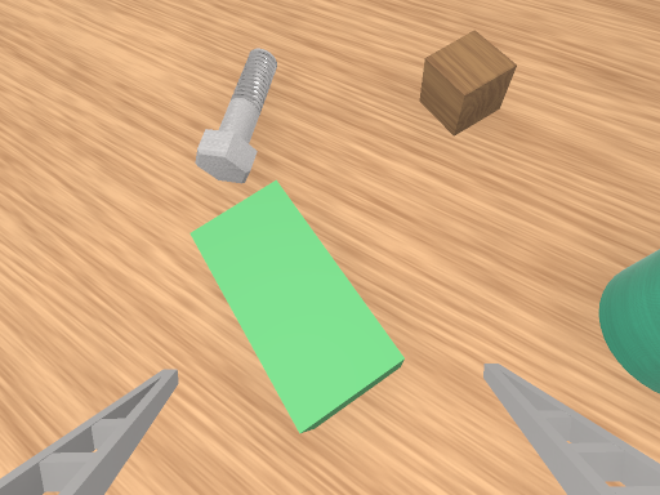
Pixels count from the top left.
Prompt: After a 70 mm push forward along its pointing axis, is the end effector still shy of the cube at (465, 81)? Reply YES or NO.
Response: YES

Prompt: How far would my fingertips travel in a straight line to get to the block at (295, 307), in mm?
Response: The gap between the jaw tips and the block at (295, 307) is about 63 mm.

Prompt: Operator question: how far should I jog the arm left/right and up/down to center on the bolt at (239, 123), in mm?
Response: To point right at the bolt at (239, 123), I need to shift 53 mm to the left and 84 mm up.

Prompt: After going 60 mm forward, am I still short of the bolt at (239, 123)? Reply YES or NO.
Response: YES

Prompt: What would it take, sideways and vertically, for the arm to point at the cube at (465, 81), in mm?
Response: Aiming the tool tip at the cube at (465, 81) without moving forward requires 73 mm to the right and 103 mm up.

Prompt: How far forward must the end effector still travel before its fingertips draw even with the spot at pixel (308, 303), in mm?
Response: The fingertips would draw even with the spot at pixel (308, 303) after a forward move of 62 mm.

